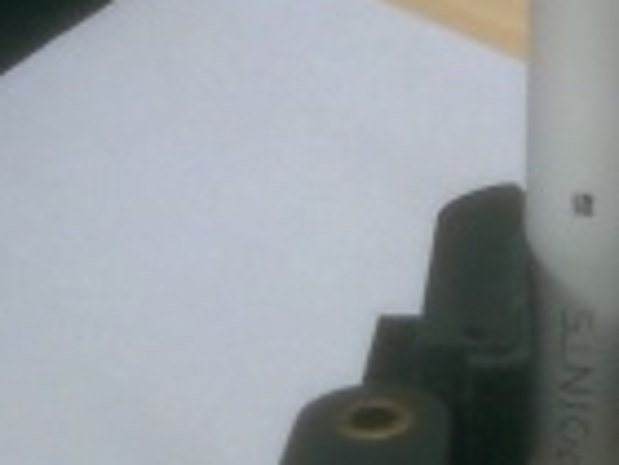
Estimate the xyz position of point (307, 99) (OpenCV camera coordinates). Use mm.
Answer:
(0, -49, 358)

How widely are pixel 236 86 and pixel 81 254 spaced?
0.285 ft

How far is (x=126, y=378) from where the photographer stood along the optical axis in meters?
0.294

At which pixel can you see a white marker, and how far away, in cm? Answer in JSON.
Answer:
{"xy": [590, 334], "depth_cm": 8.7}

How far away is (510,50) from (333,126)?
8.5 centimetres

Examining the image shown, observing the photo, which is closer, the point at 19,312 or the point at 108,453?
the point at 108,453

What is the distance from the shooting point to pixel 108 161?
362mm

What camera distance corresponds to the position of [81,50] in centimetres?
41.5

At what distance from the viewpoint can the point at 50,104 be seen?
1.295 feet

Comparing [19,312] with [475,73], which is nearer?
[19,312]

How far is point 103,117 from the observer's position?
1.248 feet

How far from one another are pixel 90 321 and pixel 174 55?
129mm

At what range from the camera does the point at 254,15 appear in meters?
0.402

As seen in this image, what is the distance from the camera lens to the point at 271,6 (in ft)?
1.327

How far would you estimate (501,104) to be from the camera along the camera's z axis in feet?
1.089

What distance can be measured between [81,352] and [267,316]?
0.184 feet

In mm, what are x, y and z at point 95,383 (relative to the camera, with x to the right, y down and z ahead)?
(-60, 43, 296)
